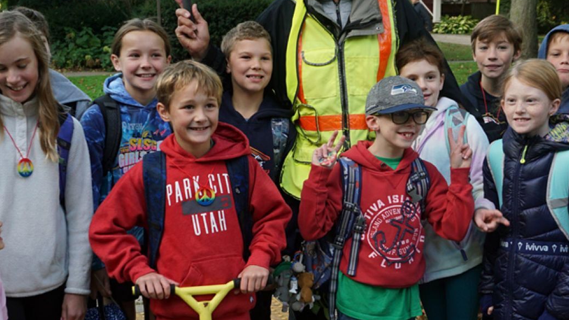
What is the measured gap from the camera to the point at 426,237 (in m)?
3.55

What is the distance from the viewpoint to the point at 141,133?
370 centimetres

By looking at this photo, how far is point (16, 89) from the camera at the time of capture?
339 centimetres

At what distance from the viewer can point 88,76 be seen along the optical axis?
18.6 metres

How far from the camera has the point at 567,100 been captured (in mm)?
3766

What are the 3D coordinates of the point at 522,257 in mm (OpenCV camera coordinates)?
(1043, 428, 3243)

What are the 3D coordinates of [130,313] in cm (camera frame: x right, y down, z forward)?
(-76, 76, 391)

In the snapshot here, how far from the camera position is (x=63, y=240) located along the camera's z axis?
3.46m

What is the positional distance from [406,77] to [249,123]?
32.0 inches

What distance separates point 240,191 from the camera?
3284mm

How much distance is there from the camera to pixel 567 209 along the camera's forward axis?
3189 millimetres

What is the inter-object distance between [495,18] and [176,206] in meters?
2.29

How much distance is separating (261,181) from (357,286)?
64cm

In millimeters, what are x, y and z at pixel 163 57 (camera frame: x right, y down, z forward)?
(-591, -507, 3774)

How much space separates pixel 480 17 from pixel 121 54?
28.8 meters

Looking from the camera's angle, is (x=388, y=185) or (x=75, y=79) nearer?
(x=388, y=185)

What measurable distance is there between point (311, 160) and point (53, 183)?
1153mm

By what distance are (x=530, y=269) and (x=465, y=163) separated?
541 millimetres

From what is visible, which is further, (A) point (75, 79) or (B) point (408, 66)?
(A) point (75, 79)

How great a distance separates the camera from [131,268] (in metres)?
3.10
